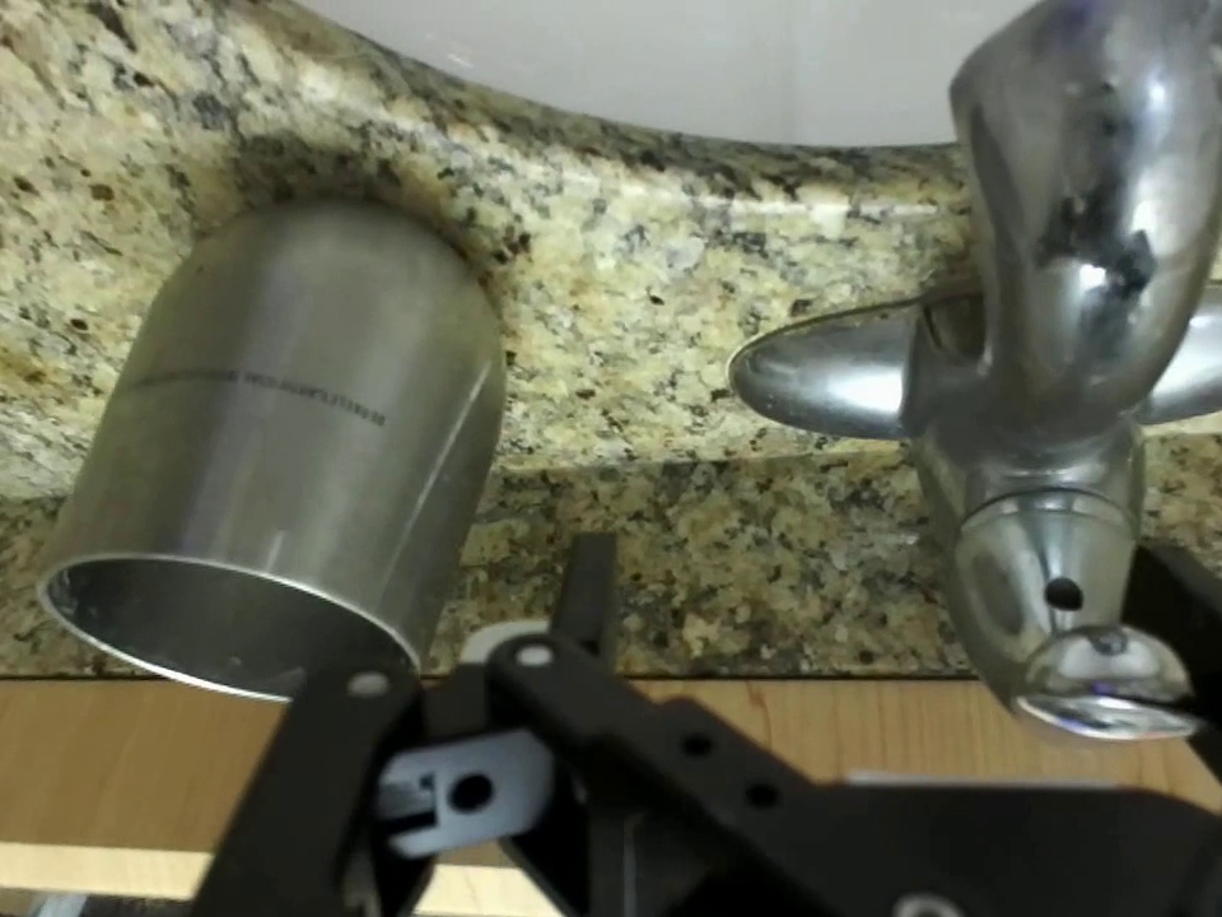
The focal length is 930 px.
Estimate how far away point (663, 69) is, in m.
0.216
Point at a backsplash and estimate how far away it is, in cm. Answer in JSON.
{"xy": [755, 562], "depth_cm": 29.3}
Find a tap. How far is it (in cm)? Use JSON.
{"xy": [1100, 243], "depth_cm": 13.3}
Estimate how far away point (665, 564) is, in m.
0.301
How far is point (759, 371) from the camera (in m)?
0.267
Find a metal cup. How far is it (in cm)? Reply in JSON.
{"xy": [287, 434], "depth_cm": 18.5}
